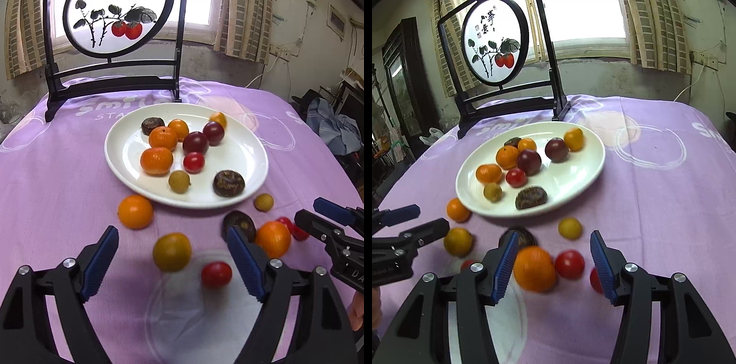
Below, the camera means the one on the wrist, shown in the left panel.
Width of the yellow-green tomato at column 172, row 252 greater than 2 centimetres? Yep.
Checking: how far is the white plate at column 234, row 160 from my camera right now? About 27.1 centimetres.
